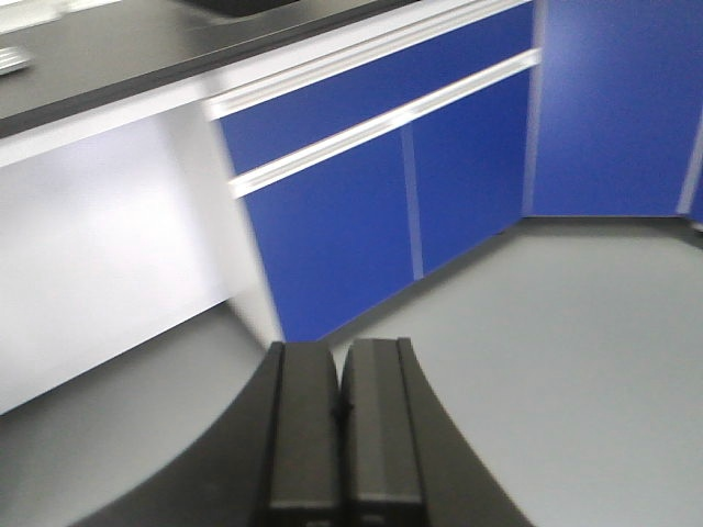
[request] Could you estimate how far pixel 533,98 is from the camera, in centimeters? Number only.
[reply] 128
[request] Not the pixel distance, the real one: how far is pixel 231,126 from pixel 533,98, in centimeters? Number only.
[reply] 76
[request] Is pixel 231,126 further back in the scene than pixel 153,282? Answer yes or no.
[reply] No
[request] How far is pixel 436,78 from where the picture was taken, in centimeters? Number only.
[reply] 108
